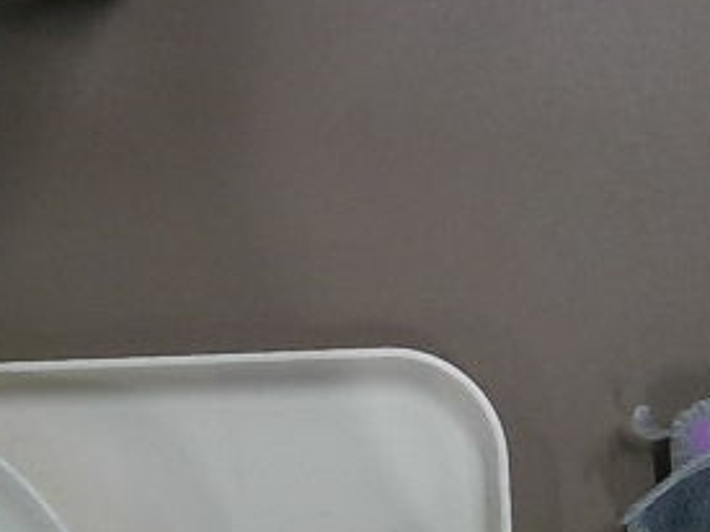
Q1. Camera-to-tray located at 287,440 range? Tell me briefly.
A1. Close to 36.2 centimetres.

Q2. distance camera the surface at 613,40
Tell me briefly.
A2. 38.2 centimetres or so.

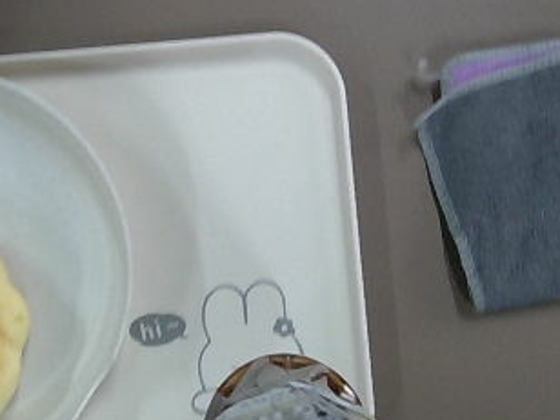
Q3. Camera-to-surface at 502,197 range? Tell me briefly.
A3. Close to 42.4 centimetres.

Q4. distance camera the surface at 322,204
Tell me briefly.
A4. 42.9 centimetres or so.

